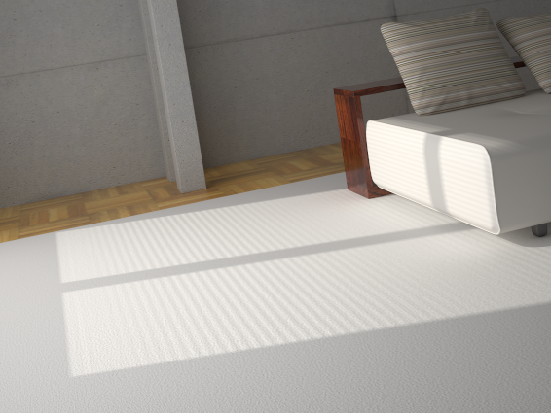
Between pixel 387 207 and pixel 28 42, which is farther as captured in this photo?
pixel 28 42

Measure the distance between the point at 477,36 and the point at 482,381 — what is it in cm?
314

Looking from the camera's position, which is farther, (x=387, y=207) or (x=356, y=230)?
(x=387, y=207)

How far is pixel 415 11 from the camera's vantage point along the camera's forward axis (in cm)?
803

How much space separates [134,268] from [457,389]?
2.45 metres

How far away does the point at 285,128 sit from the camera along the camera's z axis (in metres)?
7.90

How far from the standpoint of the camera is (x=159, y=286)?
177 inches

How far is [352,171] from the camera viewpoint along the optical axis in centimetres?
582

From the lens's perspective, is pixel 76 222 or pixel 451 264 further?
pixel 76 222

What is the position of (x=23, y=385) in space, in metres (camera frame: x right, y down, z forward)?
(-0.98, 0.69, 3.50)

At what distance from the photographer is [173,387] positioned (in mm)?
3249

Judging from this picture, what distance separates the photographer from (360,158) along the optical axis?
5620 millimetres

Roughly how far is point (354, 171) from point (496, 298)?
2.32m

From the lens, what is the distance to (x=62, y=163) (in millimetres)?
7429

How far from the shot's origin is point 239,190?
6.55m

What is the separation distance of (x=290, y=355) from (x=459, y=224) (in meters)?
1.72

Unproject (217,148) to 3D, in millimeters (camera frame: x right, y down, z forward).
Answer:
(-520, -527, 7758)

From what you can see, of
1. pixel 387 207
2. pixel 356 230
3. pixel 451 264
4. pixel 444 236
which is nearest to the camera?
pixel 451 264

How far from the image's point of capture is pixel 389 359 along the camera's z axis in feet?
10.4

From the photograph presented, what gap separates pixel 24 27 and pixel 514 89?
409 centimetres

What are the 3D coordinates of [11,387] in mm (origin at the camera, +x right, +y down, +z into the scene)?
(-1025, 694, 3501)

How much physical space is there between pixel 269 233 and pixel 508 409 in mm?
2636

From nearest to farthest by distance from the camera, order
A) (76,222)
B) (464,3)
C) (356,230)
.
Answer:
(356,230) → (76,222) → (464,3)
